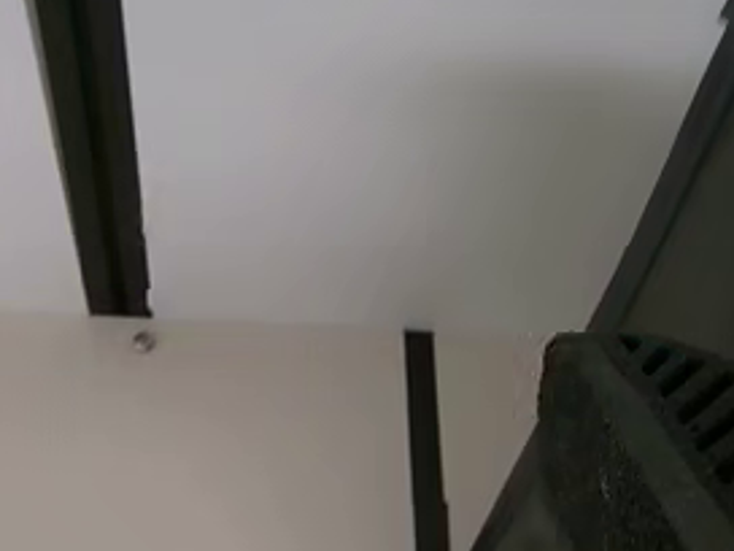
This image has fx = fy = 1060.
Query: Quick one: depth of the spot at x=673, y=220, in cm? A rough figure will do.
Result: approximately 30cm
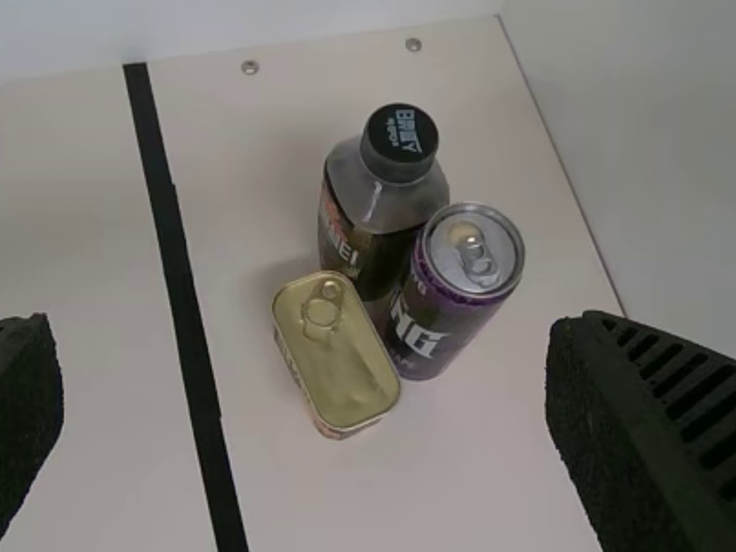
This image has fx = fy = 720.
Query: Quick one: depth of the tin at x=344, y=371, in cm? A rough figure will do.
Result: approximately 44cm
